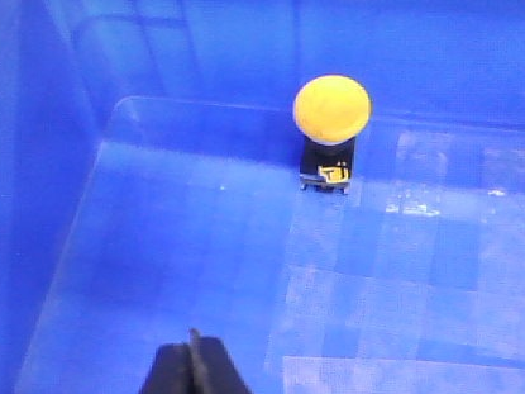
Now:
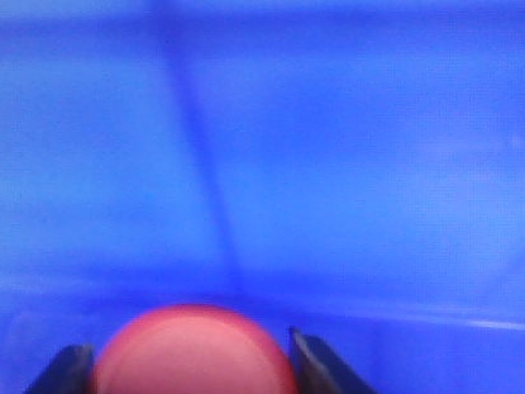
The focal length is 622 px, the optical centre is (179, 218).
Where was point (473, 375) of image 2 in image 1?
out of view
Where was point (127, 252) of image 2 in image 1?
[501, 90]
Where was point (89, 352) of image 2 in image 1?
on the gripper
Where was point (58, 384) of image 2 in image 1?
on the gripper
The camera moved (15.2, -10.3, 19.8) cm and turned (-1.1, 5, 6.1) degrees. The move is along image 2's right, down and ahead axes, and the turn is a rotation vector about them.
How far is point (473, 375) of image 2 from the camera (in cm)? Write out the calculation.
Match in image 1: out of view, so can't triangulate
Depth: about 17.4 cm
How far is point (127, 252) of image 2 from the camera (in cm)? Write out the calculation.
Match in image 1: (501, 90)
Lens distortion: small
Corrected for the turn = (501, 90) rotated by (1.1, -5, -6.1) degrees = (421, 53)
Parallax in x = 421 - 127 = 294 px
Pixels from centre = 421 - 179 = 242 px
Depth = (focal length * move right - pixels from centre * move ahead) / parallax = (622 * 15.2 - 242 * 19.8) / 294 = (9454.4 - 4791.6) / 294 = 4662.8 / 294 = 15.9 cm
